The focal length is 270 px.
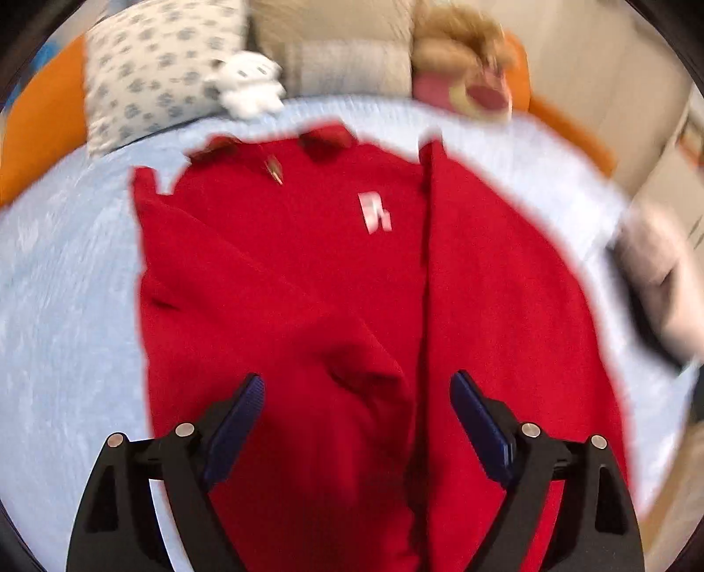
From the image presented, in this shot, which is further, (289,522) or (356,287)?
(356,287)

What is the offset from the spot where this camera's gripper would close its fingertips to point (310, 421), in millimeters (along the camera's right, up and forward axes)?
(-23, -31, 8)

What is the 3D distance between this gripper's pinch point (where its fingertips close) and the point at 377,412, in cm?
3.3

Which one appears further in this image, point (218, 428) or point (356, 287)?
point (356, 287)

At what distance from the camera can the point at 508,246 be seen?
0.215 metres

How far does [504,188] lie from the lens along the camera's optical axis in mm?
323

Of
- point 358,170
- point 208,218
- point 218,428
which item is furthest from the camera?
point 358,170

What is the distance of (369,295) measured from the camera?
7.18 inches

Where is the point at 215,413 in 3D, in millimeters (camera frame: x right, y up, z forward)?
(-46, -37, 77)

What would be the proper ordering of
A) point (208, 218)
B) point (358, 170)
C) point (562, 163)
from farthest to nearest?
point (562, 163), point (358, 170), point (208, 218)

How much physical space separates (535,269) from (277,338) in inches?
8.65

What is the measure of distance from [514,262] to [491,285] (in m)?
0.042

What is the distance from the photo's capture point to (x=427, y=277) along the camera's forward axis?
0.194 meters

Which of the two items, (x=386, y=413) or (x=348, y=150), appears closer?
(x=386, y=413)

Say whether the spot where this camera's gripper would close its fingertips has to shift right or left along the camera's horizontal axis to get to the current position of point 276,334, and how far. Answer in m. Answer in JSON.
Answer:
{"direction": "left", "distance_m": 0.045}

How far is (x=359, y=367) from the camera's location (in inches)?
5.88

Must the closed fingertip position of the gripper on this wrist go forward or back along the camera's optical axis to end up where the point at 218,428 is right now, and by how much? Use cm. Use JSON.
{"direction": "back", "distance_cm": 6.0}

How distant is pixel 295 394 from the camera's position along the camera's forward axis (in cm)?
14.5

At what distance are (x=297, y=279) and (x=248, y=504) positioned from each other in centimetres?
14.8

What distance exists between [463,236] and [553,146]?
29.78 inches

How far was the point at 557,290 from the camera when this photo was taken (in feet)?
0.642

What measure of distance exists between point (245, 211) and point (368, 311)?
142 millimetres

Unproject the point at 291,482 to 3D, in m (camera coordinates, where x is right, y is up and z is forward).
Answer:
(-0.033, -0.096, 0.119)

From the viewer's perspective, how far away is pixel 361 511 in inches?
4.46

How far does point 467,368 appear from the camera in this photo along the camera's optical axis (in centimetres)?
16.1

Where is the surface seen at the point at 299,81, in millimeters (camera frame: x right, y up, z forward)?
(-111, 454, 415)

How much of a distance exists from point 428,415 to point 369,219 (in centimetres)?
15.8
